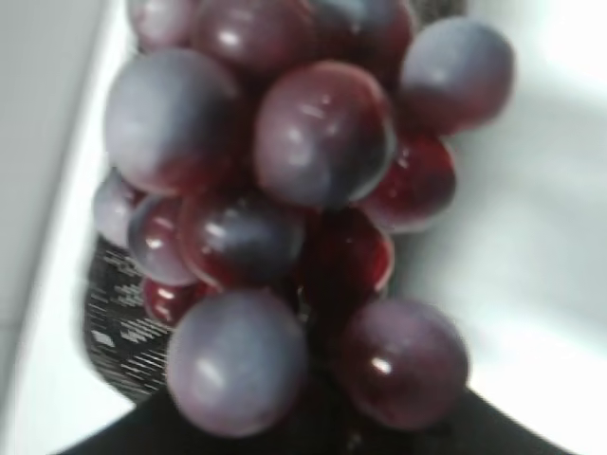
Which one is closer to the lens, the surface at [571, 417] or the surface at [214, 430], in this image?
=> surface at [214, 430]
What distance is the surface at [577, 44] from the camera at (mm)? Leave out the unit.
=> 277
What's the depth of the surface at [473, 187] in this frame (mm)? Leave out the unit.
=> 303
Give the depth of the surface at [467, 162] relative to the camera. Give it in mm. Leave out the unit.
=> 306
